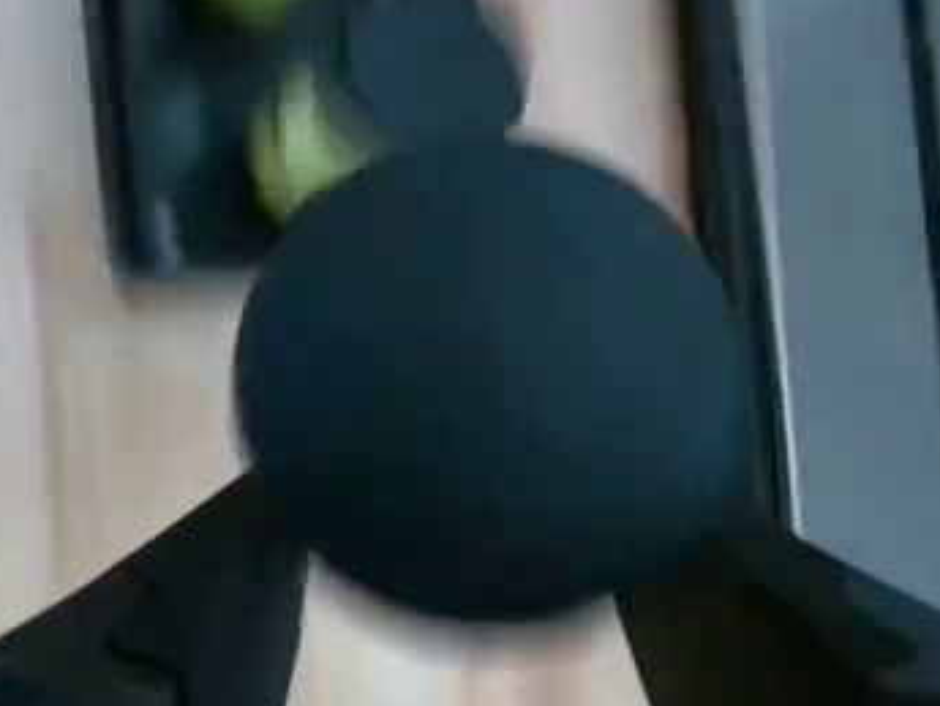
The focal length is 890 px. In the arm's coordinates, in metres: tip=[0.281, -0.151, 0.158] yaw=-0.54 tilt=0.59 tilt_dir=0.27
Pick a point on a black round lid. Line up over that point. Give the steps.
Black round lid: at (491, 396)
Where the gripper would land: (171, 429)
Gap right in the image ≈ -0.014 m (measured parallel to the ground, though from here the point appears right of the landing spot)
Gap up in the image ≈ 0.012 m
Image right, in the arm's axes = (cos(yaw), sin(yaw)) = (cos(-0.54), sin(-0.54)) = (0.858, -0.514)
Image up, in the arm's axes = (-sin(yaw), cos(yaw)) = (0.514, 0.858)
Move = gap right × image right + gap up × image up = -0.014 × (0.858, -0.514) + 0.012 × (0.514, 0.858) = (-0.006, 0.017) m
New position = tip + move = (0.281, -0.151) + (-0.006, 0.017) = (0.275, -0.134) m
Distance to move = √((-0.006)² + 0.017²) = 0.018 m
Lined up already (within 0.02 m)? 0.018 < 0.02, so yes
